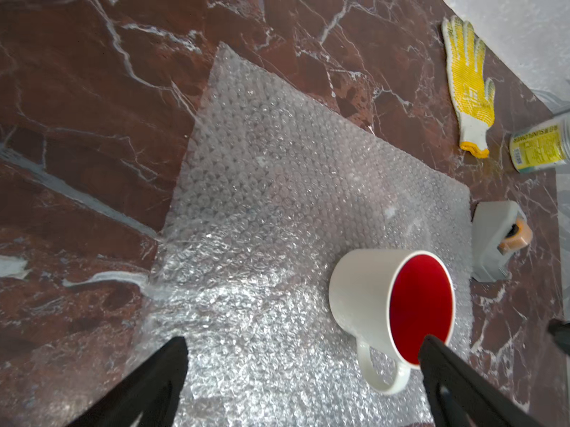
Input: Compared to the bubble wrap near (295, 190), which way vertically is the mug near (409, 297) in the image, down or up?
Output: down
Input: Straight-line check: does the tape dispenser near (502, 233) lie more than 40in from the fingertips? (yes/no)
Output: no
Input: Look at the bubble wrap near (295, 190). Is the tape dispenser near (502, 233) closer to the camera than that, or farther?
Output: farther
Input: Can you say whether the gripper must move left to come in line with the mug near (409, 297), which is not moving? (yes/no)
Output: no
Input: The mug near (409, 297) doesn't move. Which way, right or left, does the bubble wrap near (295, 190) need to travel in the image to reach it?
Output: right
